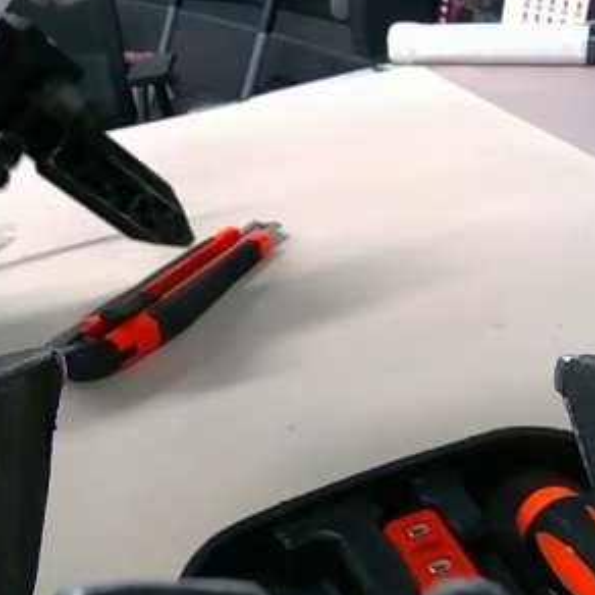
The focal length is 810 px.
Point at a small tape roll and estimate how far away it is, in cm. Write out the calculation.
Pixel: (412, 41)
Edge pixels: (388, 43), (587, 43)
Size in the image = 587 - 388 = 199 px
True size ~ 15.5 cm
Depth = focal length * true size / size in the image = 810 * 15.5 / 199 = 63.1 cm
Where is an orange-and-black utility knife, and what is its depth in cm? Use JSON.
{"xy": [143, 316], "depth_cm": 36.1}
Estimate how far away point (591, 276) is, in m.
0.37
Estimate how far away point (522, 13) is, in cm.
93.4
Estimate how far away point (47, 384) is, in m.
0.10
